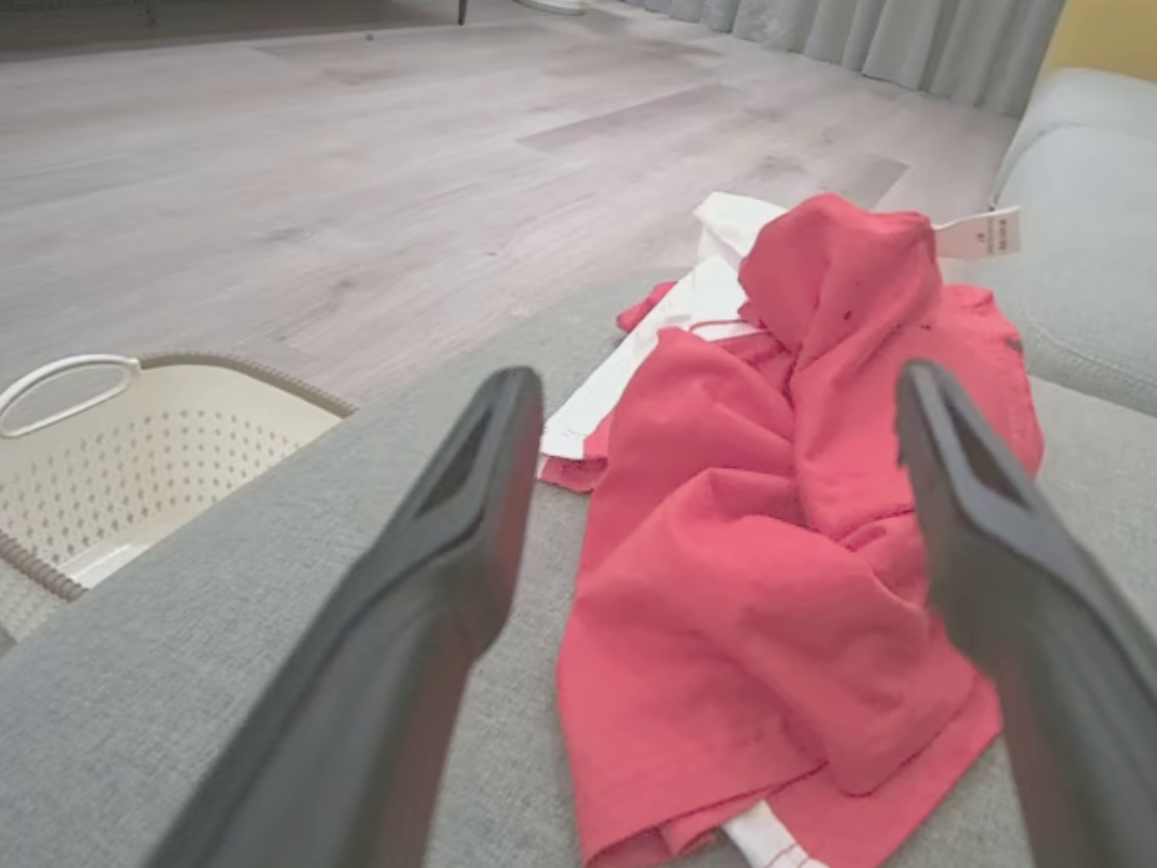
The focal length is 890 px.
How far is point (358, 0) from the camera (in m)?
2.847
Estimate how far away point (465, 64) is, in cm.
241.3
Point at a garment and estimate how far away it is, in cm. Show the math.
Pixel: (765, 531)
Endpoints: (731, 839), (834, 194)
Size in pixels = sqrt((834 - 731)^2 + (839 - 194)^2) = 653 px
True size: about 19.3 cm
Distance from the camera = focal length * true size / size in pixels = 890 * 19.3 / 653 = 26.3 cm
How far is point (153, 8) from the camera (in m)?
2.090
